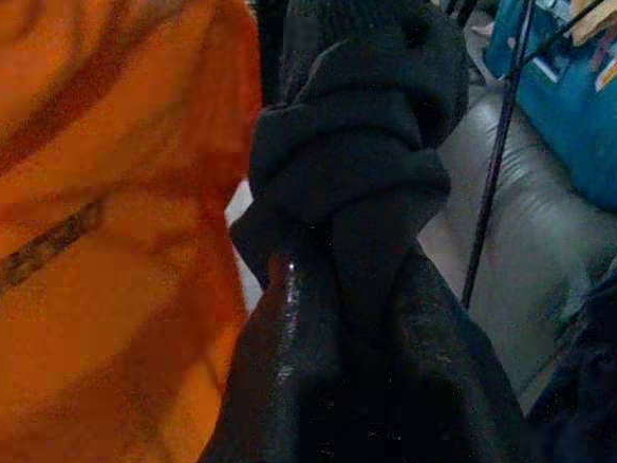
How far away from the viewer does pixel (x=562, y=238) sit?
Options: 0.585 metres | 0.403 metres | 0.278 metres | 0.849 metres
0.585 metres
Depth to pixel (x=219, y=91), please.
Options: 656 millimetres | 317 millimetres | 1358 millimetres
317 millimetres
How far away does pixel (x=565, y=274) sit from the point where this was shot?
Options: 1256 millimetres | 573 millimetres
573 millimetres
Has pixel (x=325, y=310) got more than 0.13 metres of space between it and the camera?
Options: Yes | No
No
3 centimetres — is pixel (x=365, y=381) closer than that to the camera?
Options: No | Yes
No
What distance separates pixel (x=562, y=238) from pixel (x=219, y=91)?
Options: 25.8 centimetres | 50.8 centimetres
50.8 centimetres
